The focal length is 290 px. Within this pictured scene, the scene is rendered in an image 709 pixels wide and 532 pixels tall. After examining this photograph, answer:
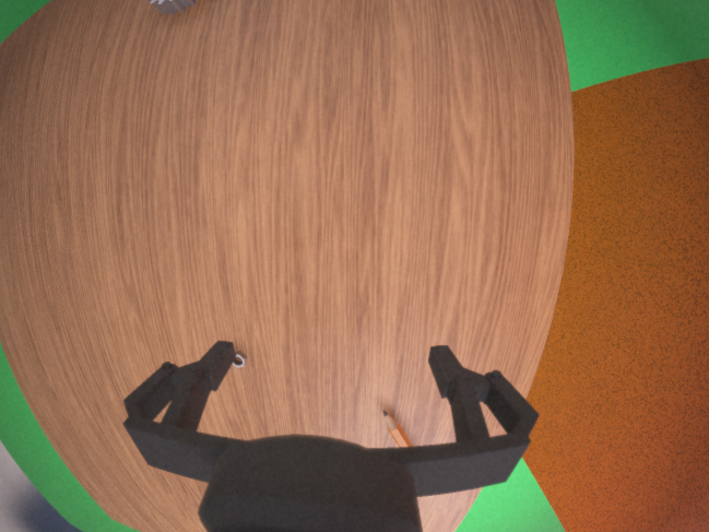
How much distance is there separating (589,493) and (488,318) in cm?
50.8

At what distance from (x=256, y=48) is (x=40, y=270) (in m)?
0.255

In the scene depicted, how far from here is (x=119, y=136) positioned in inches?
5.29

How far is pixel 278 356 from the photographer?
17.8 cm

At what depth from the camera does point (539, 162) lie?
155mm

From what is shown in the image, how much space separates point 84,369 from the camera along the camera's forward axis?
6.92 inches

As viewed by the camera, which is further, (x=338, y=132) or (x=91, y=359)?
(x=91, y=359)

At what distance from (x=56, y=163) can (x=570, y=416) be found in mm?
794

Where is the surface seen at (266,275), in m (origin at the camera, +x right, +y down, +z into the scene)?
(-0.051, 0.006, 0.164)

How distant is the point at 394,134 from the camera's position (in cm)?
14.8

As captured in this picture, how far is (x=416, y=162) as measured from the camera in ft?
0.500

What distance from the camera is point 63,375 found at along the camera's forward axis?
0.581ft

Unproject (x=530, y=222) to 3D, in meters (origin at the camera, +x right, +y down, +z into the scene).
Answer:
(0.114, -0.029, 0.164)

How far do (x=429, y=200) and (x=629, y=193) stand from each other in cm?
42.1

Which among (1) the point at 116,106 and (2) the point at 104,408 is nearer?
(1) the point at 116,106

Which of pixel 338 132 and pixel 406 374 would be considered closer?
pixel 338 132

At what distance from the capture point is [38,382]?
0.179m
